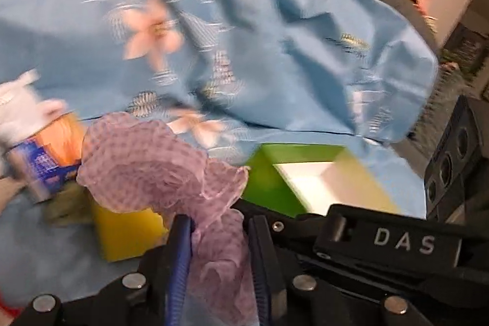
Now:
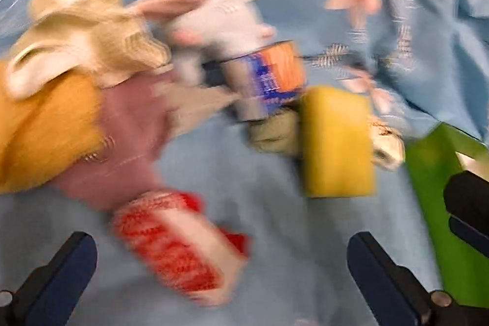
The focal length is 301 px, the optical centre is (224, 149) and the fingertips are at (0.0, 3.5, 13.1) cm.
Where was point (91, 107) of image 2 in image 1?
out of view
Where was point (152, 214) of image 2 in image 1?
out of view
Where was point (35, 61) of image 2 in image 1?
out of view
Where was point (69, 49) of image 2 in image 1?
out of view
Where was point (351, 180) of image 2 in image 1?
[136, 236]
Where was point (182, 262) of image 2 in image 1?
out of view
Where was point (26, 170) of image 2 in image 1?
out of view
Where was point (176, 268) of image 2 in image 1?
out of view
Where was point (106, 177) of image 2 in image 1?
out of view
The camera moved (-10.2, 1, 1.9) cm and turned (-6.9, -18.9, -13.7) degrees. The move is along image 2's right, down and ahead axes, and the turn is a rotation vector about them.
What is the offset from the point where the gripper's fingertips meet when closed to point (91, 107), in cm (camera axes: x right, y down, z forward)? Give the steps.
Same point in image 1: out of view, so can't triangulate
Estimated depth ≈ 18.0 cm
Right of the camera ≈ -8.6 cm
Down from the camera ≈ -2.7 cm
From the fingertips = (right, down, depth) − fingertips = (-8.6, -2.7, 18.0) − (0.0, 3.5, 13.1) = (-8.6, -6.2, 4.9) cm
If I closed now, would that point be between the fingertips? no
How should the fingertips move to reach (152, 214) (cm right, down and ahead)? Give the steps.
Same point in image 1: out of view, so can't triangulate
Estimated depth ≈ 15.6 cm
Right of the camera ≈ -3.9 cm
Down from the camera ≈ 3.5 cm
From the fingertips = (right, down, depth) − fingertips = (-3.9, 3.5, 15.6) − (0.0, 3.5, 13.1) = (-3.9, 0.0, 2.5) cm
If I closed now, would that point be between the fingertips? no
